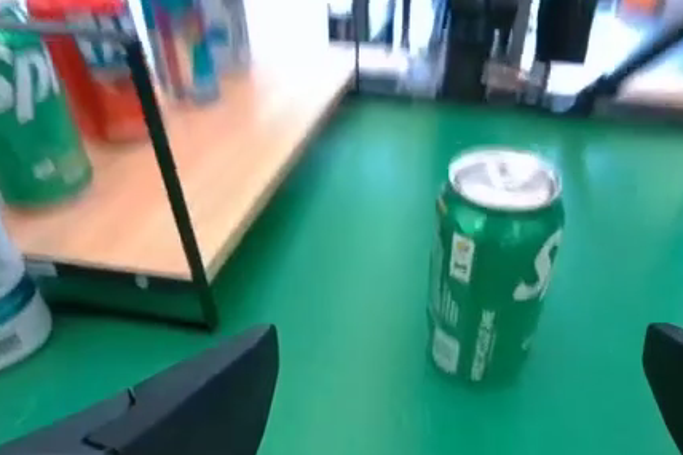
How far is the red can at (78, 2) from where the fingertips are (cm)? about 38.8 centimetres
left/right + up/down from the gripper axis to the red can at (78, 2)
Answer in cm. left 24.0 centimetres, up 9.9 centimetres
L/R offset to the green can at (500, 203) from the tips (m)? right 0.028 metres
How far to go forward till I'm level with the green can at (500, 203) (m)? about 0.133 metres
